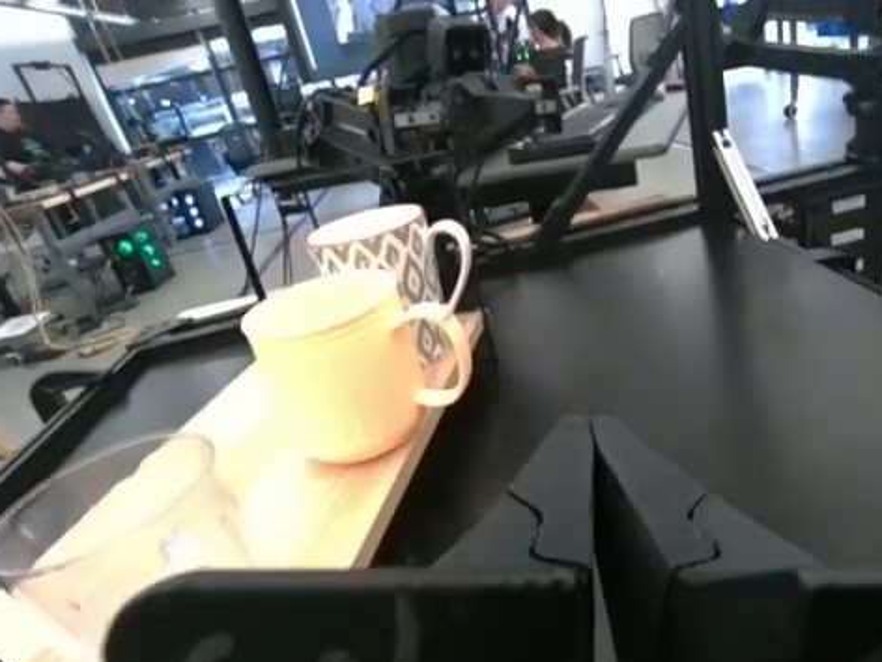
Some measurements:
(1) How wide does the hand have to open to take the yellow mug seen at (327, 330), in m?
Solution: It measures about 0.106 metres.
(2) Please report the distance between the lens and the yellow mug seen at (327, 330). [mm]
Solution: Its depth is about 300 millimetres.
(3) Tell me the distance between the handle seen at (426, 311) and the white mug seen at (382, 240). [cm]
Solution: roughly 9.9 centimetres
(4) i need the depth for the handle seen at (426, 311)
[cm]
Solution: 31.9 centimetres, roughly.
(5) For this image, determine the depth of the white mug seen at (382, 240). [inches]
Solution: It's about 15.5 inches away.
